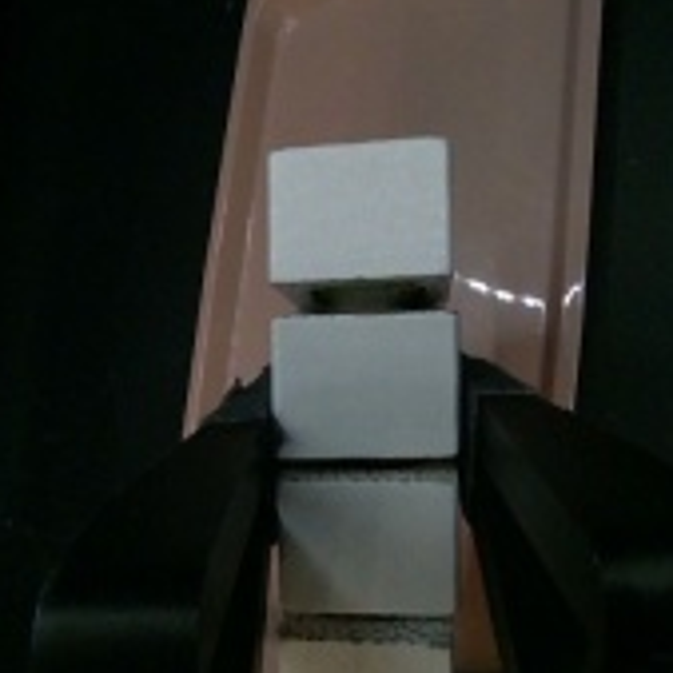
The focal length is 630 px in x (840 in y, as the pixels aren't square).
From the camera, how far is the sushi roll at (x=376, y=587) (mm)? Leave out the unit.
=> 115
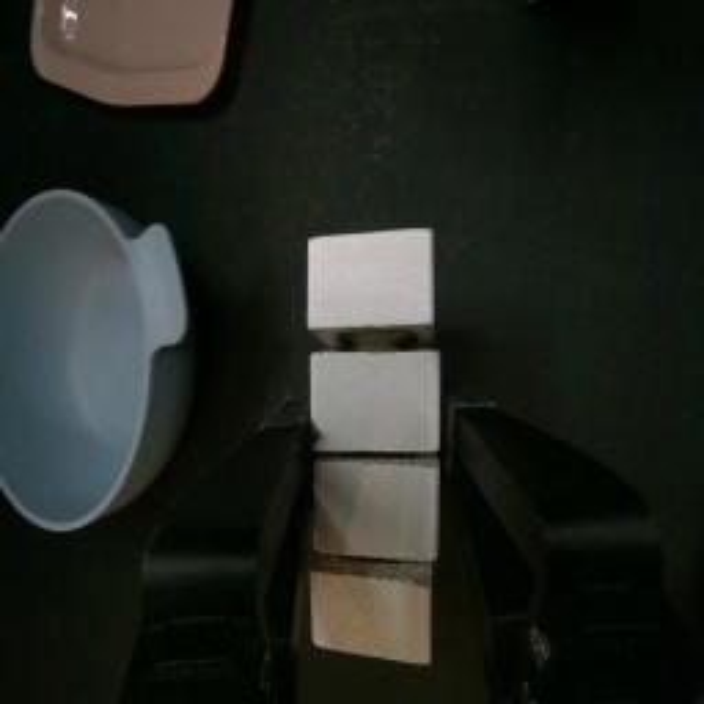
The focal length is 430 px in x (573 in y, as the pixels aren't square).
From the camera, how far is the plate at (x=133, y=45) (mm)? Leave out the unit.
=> 242
